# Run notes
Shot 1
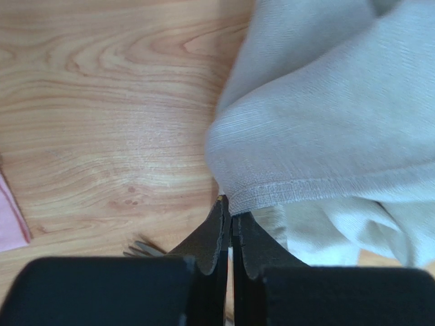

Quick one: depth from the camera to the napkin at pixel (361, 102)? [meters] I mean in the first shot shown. 0.160 m.
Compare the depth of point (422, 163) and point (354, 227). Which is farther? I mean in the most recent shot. Point (354, 227).
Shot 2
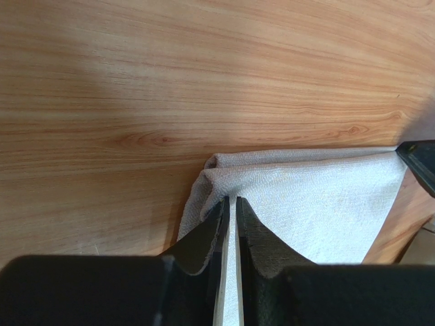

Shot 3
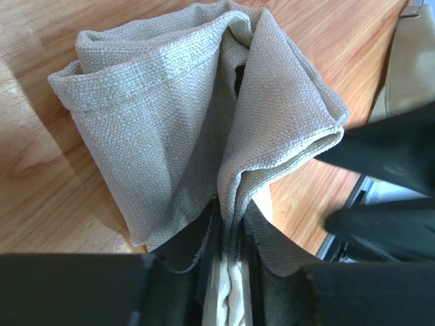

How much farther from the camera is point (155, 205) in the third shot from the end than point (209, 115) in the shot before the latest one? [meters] 0.106 m.
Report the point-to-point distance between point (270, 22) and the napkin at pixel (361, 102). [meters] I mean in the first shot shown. 0.071 m.
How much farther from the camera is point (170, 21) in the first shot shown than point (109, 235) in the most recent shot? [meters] 0.061 m.
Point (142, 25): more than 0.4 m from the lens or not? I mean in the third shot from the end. No.
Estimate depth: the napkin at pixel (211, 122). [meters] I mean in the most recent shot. 0.129 m.
